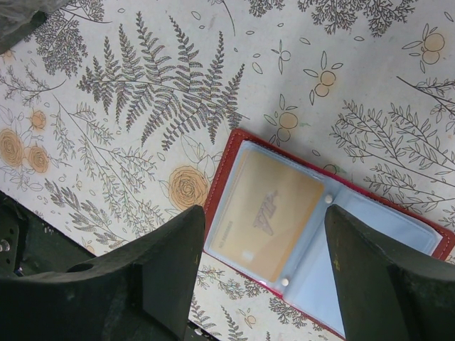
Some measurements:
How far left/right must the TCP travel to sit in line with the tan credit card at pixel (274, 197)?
Best guess: 0.7 centimeters right.
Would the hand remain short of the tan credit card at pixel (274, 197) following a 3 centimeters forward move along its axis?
Yes
